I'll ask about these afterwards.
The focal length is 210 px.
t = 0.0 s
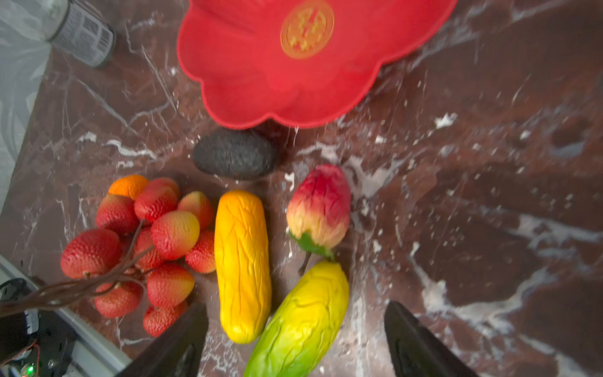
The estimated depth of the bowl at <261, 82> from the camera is 235 mm.
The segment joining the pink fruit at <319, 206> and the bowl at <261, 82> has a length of 157 mm.
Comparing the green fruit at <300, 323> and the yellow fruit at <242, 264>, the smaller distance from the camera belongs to the green fruit.
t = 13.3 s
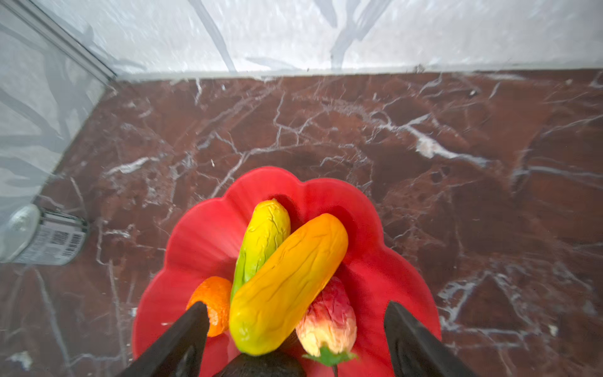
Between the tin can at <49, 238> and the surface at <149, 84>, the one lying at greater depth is the surface at <149, 84>.
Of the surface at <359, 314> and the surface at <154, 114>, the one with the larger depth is the surface at <154, 114>.
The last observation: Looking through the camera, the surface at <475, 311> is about 174 mm away.
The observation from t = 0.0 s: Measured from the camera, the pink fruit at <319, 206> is 154 mm away.
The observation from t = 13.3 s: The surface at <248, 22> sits 321 mm from the camera.
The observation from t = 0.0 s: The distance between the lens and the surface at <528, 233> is 148 mm.
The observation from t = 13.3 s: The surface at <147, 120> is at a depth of 408 mm.
